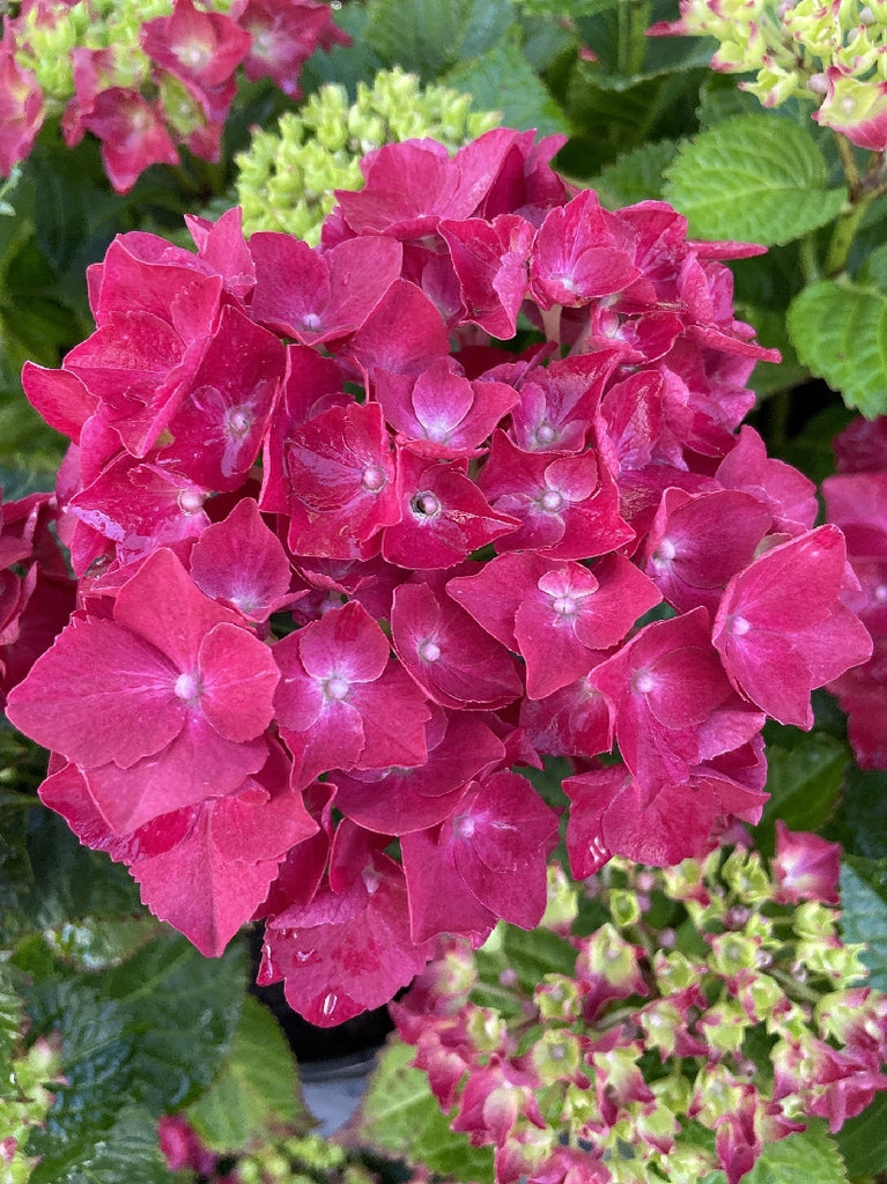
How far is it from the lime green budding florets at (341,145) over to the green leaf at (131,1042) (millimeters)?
Roughly 202 mm in a straight line.
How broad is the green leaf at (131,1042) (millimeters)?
Probably around 66 mm.
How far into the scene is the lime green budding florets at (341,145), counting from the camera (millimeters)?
The lime green budding florets at (341,145) sits about 338 mm away.
